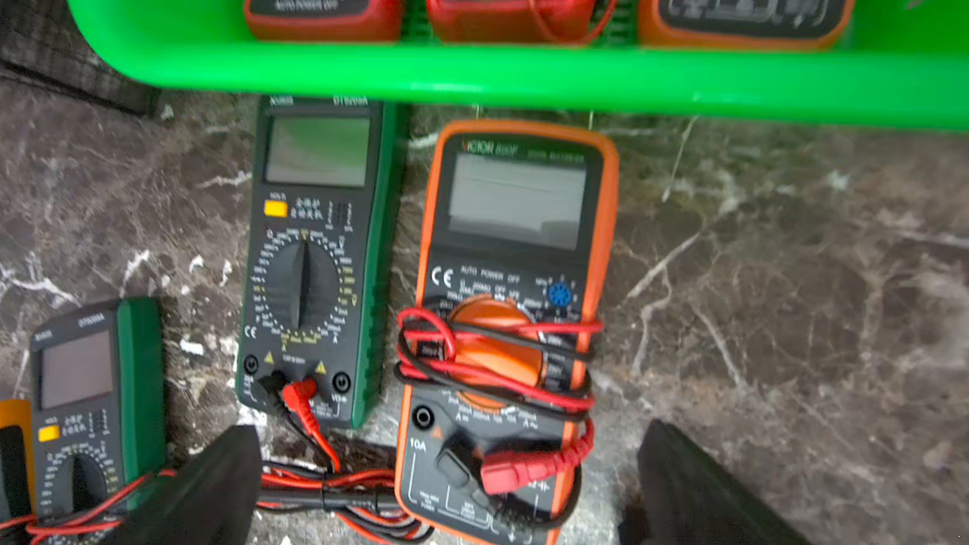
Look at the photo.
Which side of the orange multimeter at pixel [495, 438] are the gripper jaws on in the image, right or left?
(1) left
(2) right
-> (1)
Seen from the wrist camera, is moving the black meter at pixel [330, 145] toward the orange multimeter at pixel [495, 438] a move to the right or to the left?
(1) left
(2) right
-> (2)
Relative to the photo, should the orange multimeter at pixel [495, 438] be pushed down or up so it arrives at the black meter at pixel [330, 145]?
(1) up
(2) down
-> (1)
